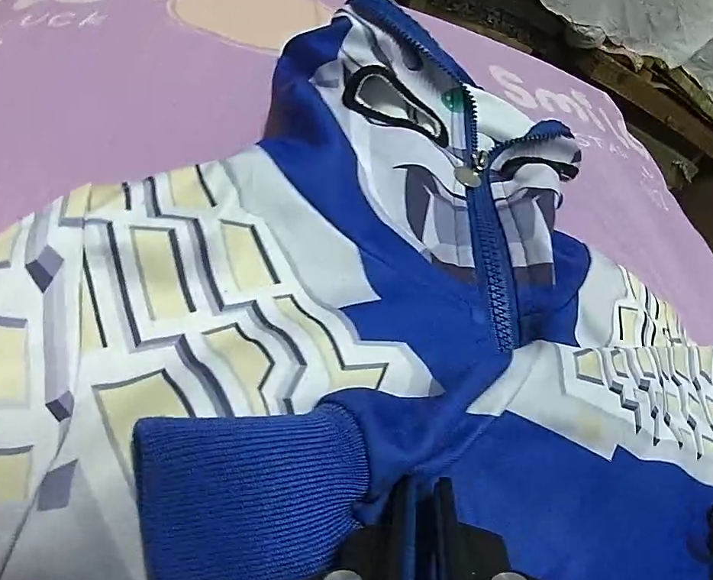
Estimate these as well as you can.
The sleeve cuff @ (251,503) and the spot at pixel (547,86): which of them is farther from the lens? the spot at pixel (547,86)
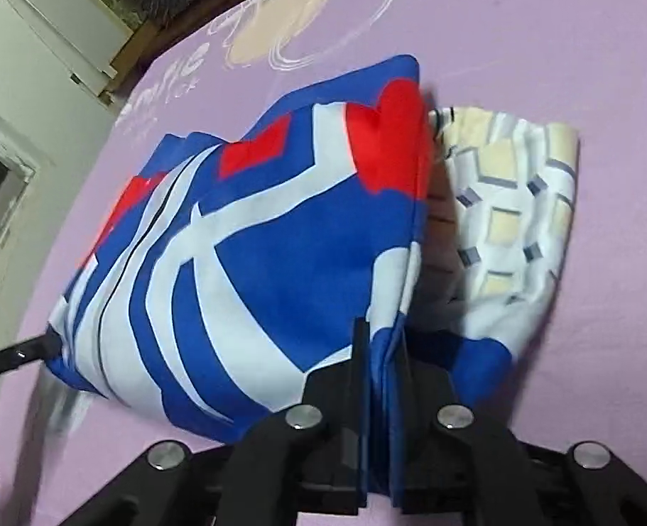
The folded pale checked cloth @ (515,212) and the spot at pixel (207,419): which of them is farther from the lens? the spot at pixel (207,419)
